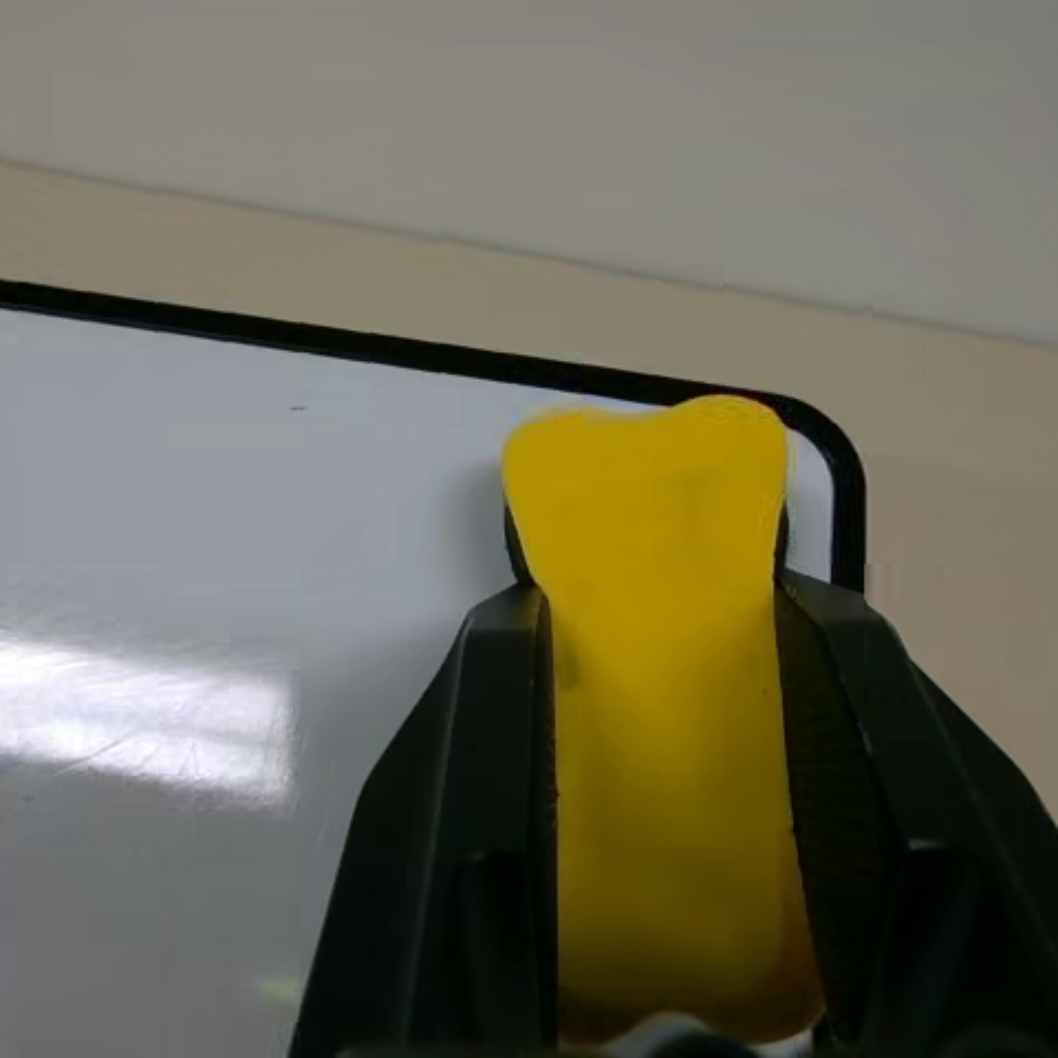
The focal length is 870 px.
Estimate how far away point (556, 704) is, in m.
0.09
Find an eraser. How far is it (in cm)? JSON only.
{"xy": [660, 730], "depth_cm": 9.1}
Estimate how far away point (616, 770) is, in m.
0.09
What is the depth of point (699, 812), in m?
0.09
